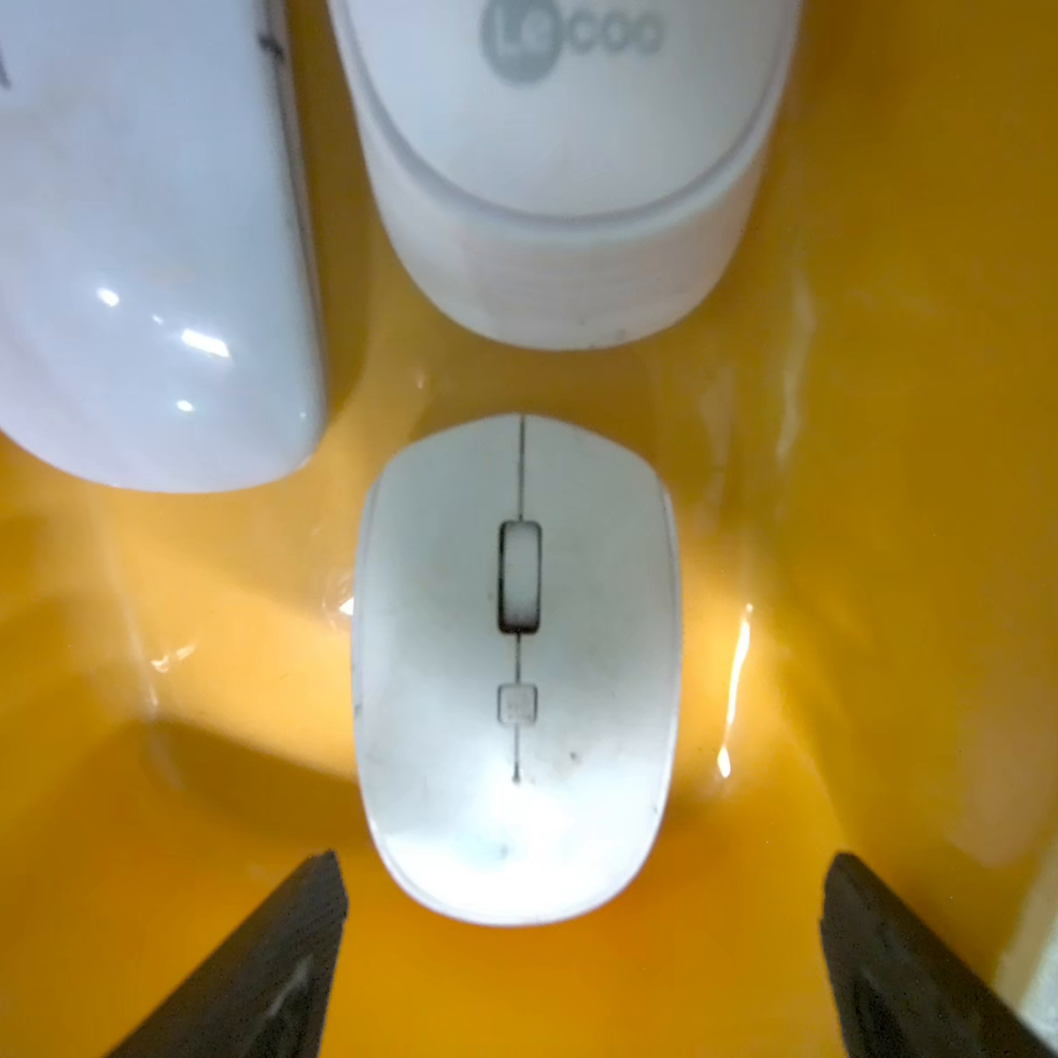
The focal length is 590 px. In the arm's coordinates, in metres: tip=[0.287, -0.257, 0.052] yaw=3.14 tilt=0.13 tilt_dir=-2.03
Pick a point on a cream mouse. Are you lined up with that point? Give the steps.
Cream mouse: pixel (559, 137)
Where the gripper would land: (576, 834)
Error right in the image ~ -0.002 m
Error up in the image ~ 0.098 m
Image right, in the arm's axes = (cos(yaw), sin(yaw)) = (cos(3.14), sin(3.14)) = (-1.000, 0.002)
Image up, in the arm's axes = (-sin(yaw), cos(yaw)) = (-0.002, -1.000)
Move = error right * image right + error up * image up = -0.002 * (-1.000, 0.002) + 0.098 * (-0.002, -1.000) = (0.002, -0.098) m
Goal = tip + move = (0.287, -0.257) + (0.002, -0.098) = (0.289, -0.355) m
Length of the move = sqrt(0.002**2 + (-0.098)**2) = 0.098 m
Lined up (within 0.02 m)? 0.098 >= 0.02, so no
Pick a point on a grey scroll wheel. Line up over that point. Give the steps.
Grey scroll wheel: pixel (520, 579)
Where the gripper would land: (576, 834)
Error right in the image ~ -0.009 m
Error up in the image ~ 0.041 m
Image right, in the arm's axes = (cos(yaw), sin(yaw)) = (cos(3.14), sin(3.14)) = (-1.000, 0.002)
Image up, in the arm's axes = (-sin(yaw), cos(yaw)) = (-0.002, -1.000)
Move = error right * image right + error up * image up = -0.009 * (-1.000, 0.002) + 0.041 * (-0.002, -1.000) = (0.009, -0.041) m
Goal = tip + move = (0.287, -0.257) + (0.009, -0.041) = (0.296, -0.298) m
Length of the move = sqrt(0.009**2 + (-0.041)**2) = 0.042 m
Lined up to begin with (within 0.02 m)? 0.042 >= 0.02, so no
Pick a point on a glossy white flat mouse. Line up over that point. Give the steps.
Glossy white flat mouse: pixel (92, 257)
Where the gripper would land: (576, 834)
Error right in the image ~ -0.069 m
Error up in the image ~ 0.087 m
Image right, in the arm's axes = (cos(yaw), sin(yaw)) = (cos(3.14), sin(3.14)) = (-1.000, 0.002)
Image up, in the arm's axes = (-sin(yaw), cos(yaw)) = (-0.002, -1.000)
Move = error right * image right + error up * image up = -0.069 * (-1.000, 0.002) + 0.087 * (-0.002, -1.000) = (0.069, -0.087) m
Goal = tip + move = (0.287, -0.257) + (0.069, -0.087) = (0.356, -0.344) m
Length of the move = sqrt(0.069**2 + (-0.087)**2) = 0.111 m
Lined up to begin with (within 0.02 m)? 0.111 >= 0.02, so no
